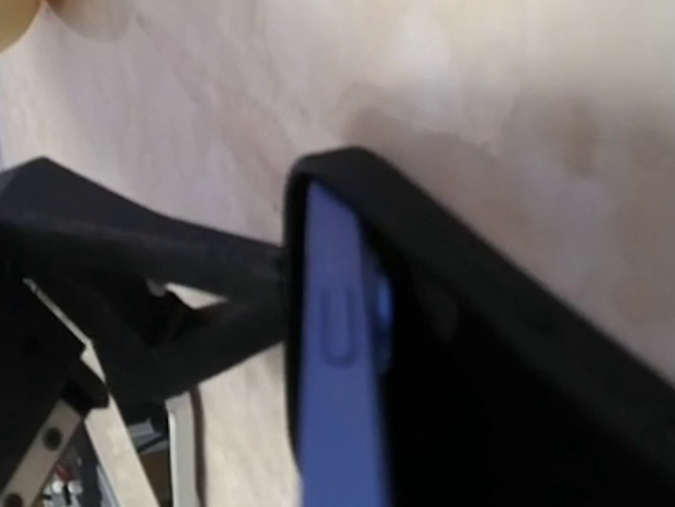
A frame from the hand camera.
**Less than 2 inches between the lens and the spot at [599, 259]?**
Nope

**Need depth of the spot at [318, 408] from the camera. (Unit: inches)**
The depth is 3.3 inches.

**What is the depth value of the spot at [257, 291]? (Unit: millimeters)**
169 millimeters from the camera.

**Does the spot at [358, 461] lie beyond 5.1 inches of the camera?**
Nope

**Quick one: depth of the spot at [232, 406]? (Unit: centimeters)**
Looks like 25.3 centimeters.

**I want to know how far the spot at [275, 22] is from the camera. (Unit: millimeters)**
Around 176 millimeters.

